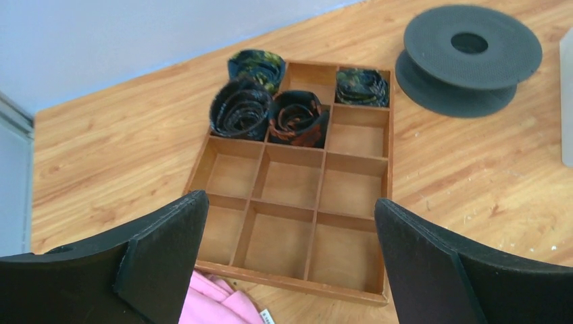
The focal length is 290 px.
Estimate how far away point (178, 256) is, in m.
0.115
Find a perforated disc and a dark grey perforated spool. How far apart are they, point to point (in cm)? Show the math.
Perforated disc: at (450, 100), depth ≈ 47.2 cm
Dark grey perforated spool: at (472, 53), depth ≈ 47.0 cm
Gap in the image plane ≈ 8.5 cm
Depth gap = 47.2 - 47.0 = 0.2 cm
Straight-line distance = √(gap in the image plane² + depth gap²) = √(8.5² + 0.2²) = 8.5 cm
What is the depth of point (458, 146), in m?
0.434
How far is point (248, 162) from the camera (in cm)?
44.4
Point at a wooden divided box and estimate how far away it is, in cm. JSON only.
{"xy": [291, 237], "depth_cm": 38.0}
